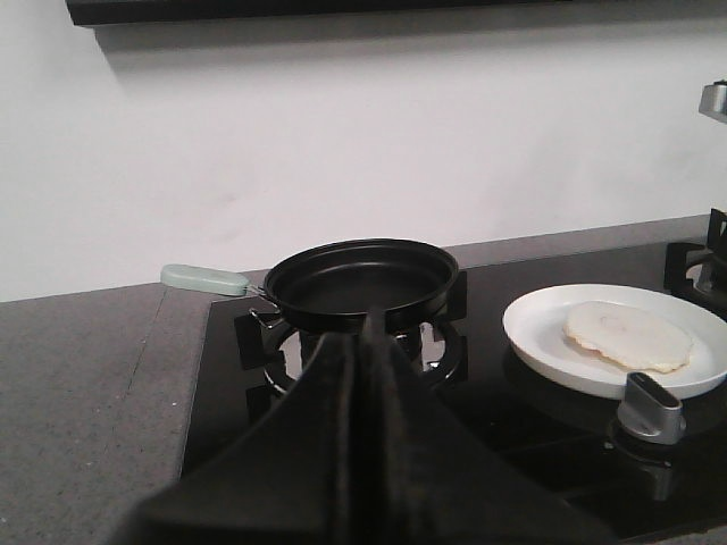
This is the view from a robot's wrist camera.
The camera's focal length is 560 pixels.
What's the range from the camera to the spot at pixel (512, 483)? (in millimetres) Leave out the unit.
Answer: 66
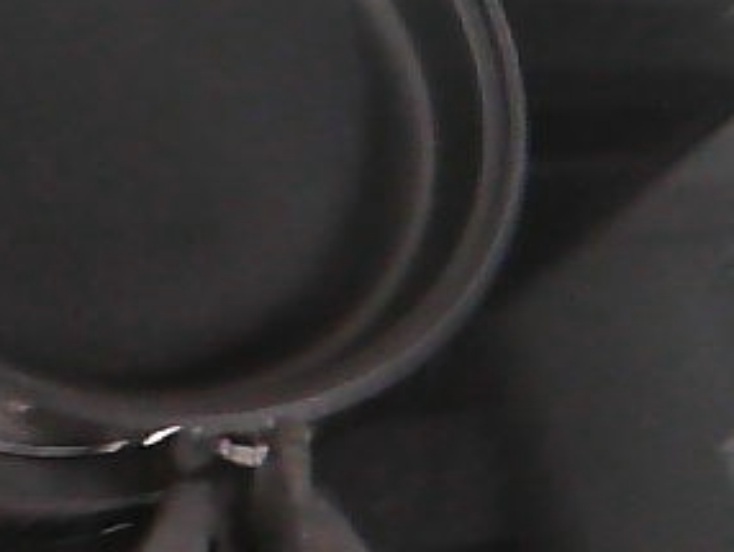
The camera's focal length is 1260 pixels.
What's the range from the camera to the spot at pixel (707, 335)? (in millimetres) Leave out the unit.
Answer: 389
